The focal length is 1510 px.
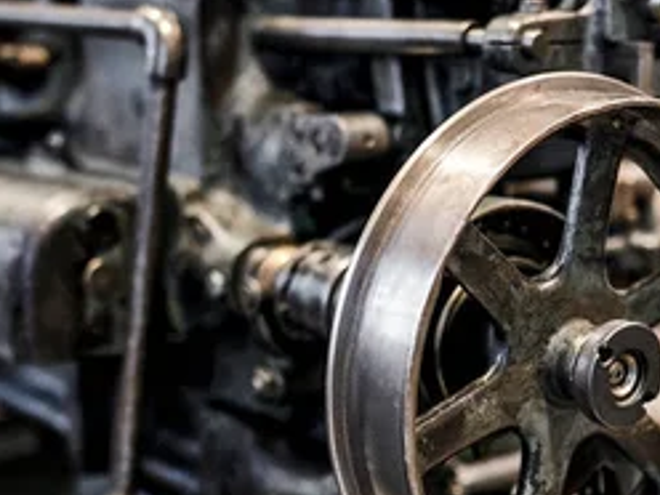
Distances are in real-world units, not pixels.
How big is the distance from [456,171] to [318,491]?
339mm

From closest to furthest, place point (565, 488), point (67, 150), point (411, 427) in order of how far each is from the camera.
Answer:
point (411, 427) < point (565, 488) < point (67, 150)

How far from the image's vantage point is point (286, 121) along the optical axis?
111cm

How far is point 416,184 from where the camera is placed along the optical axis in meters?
0.82

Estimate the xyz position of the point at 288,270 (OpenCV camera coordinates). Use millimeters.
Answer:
(-29, 16, 1050)

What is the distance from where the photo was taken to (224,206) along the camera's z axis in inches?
45.2

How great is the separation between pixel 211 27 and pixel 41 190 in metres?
0.18

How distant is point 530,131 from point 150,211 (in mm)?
364

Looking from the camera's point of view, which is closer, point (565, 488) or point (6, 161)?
point (565, 488)

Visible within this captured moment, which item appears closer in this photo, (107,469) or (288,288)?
(288,288)

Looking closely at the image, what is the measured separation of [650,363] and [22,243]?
0.48 metres

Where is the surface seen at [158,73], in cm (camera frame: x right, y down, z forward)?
(-12, -12, 109)

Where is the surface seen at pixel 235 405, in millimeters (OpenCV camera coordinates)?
(-73, 122, 1157)

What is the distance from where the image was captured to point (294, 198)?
3.63 ft

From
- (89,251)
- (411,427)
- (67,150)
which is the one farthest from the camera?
(67,150)

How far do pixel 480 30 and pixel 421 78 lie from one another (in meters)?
0.13

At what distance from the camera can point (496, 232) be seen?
95 cm

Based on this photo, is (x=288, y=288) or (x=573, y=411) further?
(x=288, y=288)

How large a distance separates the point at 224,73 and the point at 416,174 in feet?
1.22

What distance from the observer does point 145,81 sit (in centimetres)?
125

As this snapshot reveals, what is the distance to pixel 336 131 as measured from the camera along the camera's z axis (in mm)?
1047

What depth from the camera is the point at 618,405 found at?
2.81 feet

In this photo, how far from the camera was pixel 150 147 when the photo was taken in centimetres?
108
